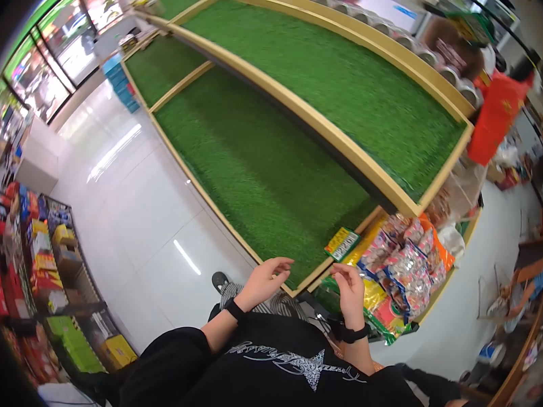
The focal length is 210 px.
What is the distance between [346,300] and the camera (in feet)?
1.173

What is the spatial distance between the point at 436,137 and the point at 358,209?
1.408 ft

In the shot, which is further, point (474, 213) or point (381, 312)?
point (474, 213)

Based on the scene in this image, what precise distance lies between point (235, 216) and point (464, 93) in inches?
37.05

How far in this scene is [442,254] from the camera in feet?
1.937

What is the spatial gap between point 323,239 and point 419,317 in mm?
570

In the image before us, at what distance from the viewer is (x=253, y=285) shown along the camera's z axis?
1.260ft

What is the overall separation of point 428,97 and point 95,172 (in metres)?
5.514

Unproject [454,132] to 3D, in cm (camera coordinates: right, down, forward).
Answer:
(45.9, -18.1, 34.9)

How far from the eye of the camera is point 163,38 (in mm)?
1232

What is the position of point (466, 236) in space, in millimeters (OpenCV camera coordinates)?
(1078, 195, 762)

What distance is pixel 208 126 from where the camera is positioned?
924 mm

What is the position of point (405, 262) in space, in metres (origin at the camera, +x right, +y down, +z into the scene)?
(0.379, 0.173, 0.487)

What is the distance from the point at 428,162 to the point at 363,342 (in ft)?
1.388

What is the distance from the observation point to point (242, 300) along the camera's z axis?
1.202ft

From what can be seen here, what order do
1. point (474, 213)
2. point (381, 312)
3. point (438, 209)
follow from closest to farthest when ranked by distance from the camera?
1. point (381, 312)
2. point (438, 209)
3. point (474, 213)

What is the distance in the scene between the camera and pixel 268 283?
1.276 ft

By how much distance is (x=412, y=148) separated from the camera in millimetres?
382

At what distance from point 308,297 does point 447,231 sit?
673mm

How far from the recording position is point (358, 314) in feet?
1.136

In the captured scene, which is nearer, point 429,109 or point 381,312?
point 429,109

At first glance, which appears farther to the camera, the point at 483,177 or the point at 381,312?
the point at 483,177

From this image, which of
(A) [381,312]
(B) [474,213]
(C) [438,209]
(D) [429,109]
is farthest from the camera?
(B) [474,213]
